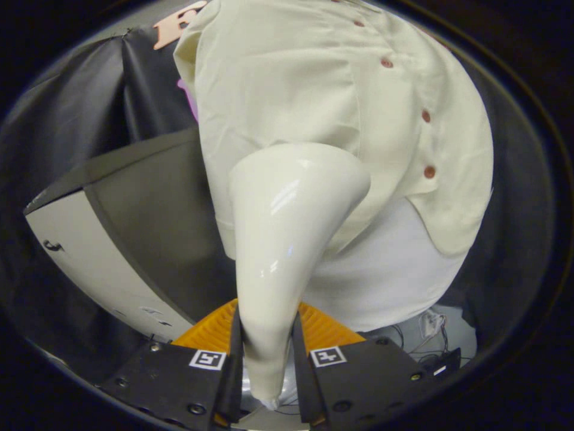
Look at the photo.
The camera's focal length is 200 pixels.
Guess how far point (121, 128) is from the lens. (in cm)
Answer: Roughly 40.9 cm.
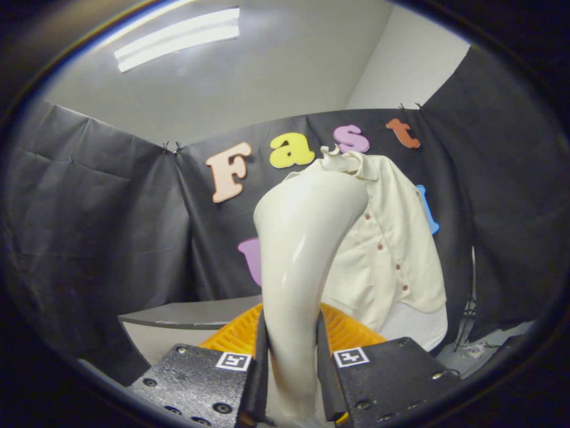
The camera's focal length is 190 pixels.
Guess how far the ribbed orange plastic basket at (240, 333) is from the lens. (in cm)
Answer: Roughly 8.8 cm.
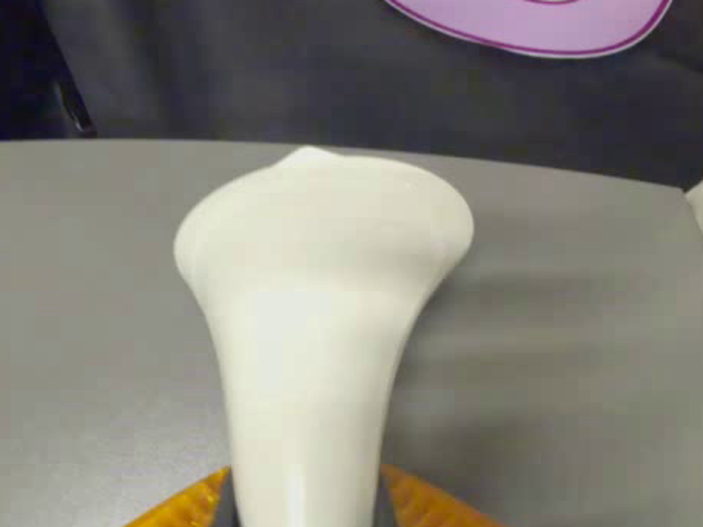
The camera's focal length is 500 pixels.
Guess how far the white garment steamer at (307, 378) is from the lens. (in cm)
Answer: Roughly 14.1 cm.
